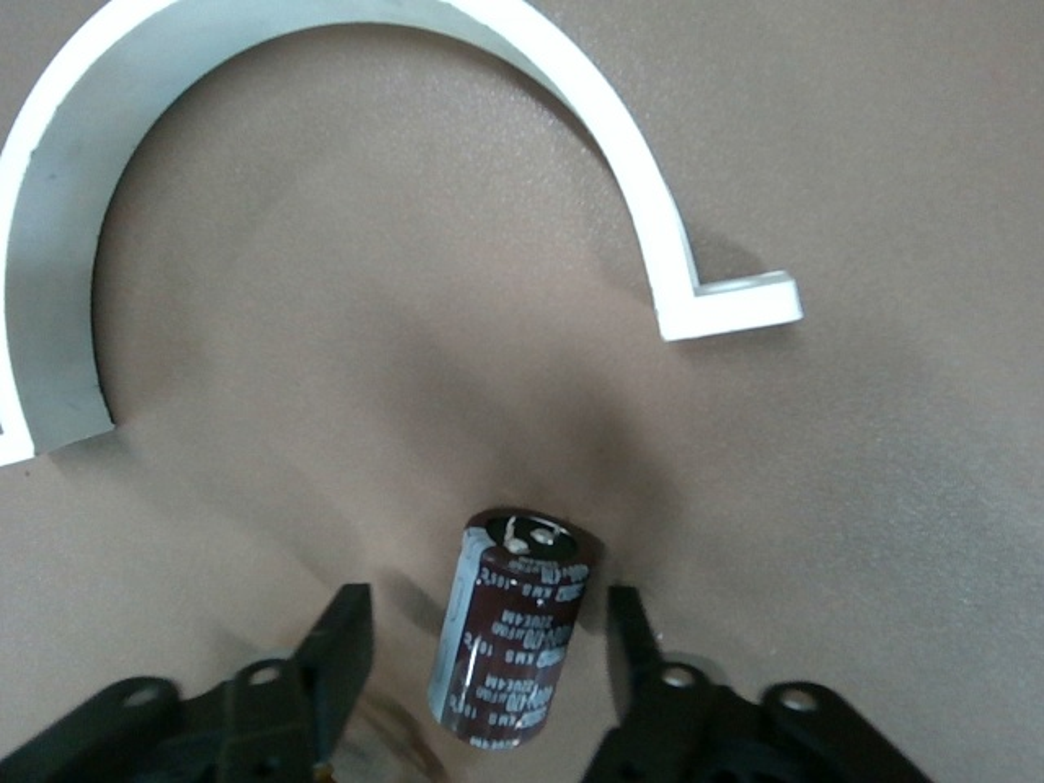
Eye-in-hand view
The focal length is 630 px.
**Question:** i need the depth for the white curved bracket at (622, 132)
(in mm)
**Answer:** 120 mm.

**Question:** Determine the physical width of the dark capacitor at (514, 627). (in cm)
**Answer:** 2.8 cm.

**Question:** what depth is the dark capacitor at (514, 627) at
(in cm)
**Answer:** 13.4 cm.

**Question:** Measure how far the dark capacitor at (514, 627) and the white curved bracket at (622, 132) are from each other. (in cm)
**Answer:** 10.2 cm.

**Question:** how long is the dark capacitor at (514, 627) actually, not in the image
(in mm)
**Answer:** 53 mm.

